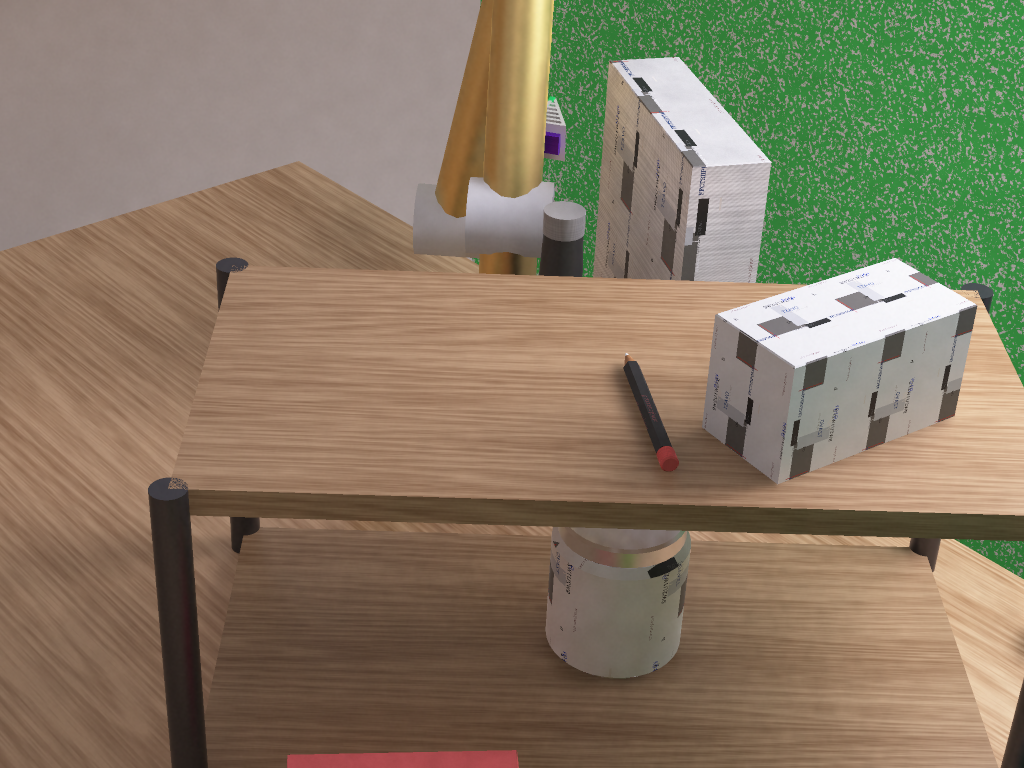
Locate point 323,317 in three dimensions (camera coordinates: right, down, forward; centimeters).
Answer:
(-11.8, -4.2, 108.6)

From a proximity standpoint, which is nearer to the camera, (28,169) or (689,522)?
(689,522)

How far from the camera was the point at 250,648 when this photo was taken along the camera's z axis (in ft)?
3.74

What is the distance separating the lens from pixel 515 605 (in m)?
1.19

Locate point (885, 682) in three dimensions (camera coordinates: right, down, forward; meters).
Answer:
(0.245, 0.196, 1.137)

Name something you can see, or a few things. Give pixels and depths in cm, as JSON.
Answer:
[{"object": "box", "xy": [836, 368], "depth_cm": 93.0}, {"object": "jar", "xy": [616, 598], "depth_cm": 108.7}]

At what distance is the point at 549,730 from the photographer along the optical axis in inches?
42.74

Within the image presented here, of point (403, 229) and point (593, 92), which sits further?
point (593, 92)

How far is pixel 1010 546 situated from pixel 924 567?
39.4cm

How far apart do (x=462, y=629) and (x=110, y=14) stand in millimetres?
3672

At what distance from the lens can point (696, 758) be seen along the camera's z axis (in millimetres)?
1070

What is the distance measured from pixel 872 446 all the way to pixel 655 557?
0.17 meters

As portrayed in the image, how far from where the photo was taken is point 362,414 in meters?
0.99

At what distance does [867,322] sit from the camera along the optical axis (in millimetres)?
954

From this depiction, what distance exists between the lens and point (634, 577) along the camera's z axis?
1080 millimetres

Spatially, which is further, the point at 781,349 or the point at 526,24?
the point at 526,24

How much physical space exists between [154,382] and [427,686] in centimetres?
45.5

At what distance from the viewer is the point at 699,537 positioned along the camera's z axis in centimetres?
129.3
